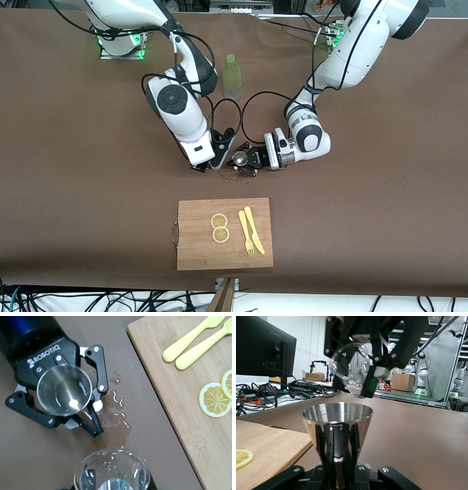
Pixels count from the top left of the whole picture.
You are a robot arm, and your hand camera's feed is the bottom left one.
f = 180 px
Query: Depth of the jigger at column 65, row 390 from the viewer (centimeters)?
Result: 17.7
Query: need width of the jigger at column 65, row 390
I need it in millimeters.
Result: 49
